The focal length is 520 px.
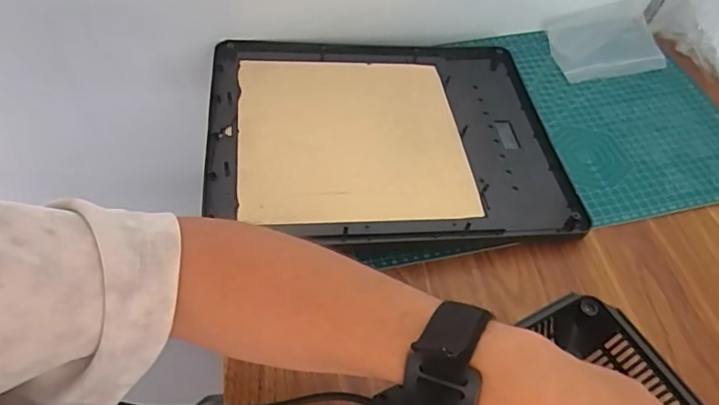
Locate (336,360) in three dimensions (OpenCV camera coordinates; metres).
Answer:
(-0.012, 0.082, 0.271)

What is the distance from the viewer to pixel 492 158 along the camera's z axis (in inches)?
21.06

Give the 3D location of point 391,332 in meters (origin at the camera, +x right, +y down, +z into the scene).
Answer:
(0.016, 0.064, 0.256)

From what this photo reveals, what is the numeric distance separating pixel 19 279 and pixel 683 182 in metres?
0.572

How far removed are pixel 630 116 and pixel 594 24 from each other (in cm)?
16.2

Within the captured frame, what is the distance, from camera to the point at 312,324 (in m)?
0.268

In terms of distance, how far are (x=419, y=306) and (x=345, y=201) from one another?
0.223 m

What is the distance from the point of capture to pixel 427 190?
0.495m

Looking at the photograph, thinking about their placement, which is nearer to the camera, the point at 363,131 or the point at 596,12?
the point at 363,131

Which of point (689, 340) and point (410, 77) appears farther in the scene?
point (410, 77)

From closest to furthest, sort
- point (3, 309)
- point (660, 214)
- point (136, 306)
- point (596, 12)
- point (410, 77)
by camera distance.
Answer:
point (3, 309), point (136, 306), point (660, 214), point (410, 77), point (596, 12)

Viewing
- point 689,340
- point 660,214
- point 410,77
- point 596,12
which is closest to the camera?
point 689,340

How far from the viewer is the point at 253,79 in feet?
1.902

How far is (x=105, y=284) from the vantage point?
26.1cm

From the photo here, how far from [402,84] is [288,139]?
158 mm

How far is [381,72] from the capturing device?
0.609 meters

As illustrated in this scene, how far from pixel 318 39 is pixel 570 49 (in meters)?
0.315

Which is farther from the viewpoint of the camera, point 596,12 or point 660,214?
point 596,12

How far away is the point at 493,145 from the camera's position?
54.9 centimetres

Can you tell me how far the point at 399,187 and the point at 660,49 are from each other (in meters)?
0.415

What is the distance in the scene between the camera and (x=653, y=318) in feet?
1.454

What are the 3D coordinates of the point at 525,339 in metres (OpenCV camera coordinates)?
(0.080, 0.067, 0.254)

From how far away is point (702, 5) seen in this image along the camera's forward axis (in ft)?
2.073
